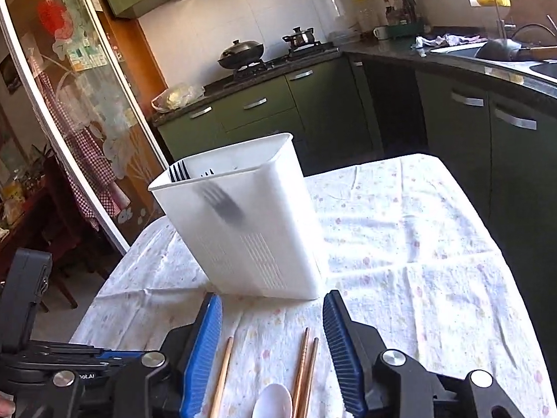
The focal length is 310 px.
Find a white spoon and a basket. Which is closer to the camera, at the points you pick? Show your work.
White spoon: at (272, 413), depth ≈ 21.9 cm
Basket: at (244, 217), depth ≈ 25.9 cm
Compare the depths: 21.9 < 25.9
Answer: white spoon
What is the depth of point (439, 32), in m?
1.21
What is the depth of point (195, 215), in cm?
28.2
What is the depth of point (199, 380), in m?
0.08
